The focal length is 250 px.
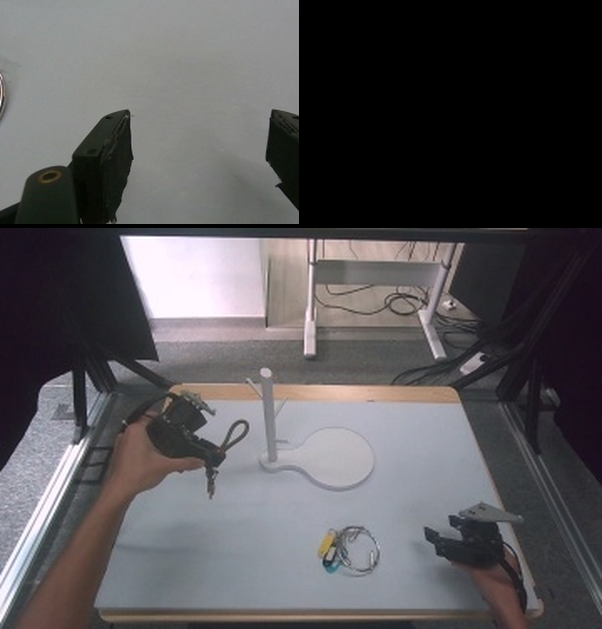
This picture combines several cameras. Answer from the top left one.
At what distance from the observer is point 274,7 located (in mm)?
179

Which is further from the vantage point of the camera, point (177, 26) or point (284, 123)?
point (177, 26)

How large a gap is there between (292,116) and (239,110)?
54 millimetres

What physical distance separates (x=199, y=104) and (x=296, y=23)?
0.100 meters

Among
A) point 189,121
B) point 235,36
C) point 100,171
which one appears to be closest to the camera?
point 100,171

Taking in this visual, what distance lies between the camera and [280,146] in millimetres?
84

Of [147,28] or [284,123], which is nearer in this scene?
[284,123]

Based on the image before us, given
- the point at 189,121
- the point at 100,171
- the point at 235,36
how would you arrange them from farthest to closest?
the point at 235,36 > the point at 189,121 > the point at 100,171

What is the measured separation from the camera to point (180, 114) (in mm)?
142

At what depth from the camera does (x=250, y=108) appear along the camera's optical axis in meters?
0.138

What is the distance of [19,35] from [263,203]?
199mm

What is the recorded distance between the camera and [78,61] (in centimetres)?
17.4

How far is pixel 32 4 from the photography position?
21.4 centimetres

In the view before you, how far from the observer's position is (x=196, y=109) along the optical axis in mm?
143

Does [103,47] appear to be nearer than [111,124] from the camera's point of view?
No

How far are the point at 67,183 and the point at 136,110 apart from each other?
0.283 ft

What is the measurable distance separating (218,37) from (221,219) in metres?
0.119

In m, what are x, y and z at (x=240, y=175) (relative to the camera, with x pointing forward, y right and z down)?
(0.119, 0.046, 0.032)

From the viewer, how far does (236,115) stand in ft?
0.449

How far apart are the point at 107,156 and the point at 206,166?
0.069 m

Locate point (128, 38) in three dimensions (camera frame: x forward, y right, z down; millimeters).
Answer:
(179, -14, -52)

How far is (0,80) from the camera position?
168 millimetres

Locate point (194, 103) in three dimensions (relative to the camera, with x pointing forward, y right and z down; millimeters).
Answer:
(145, 27, -5)
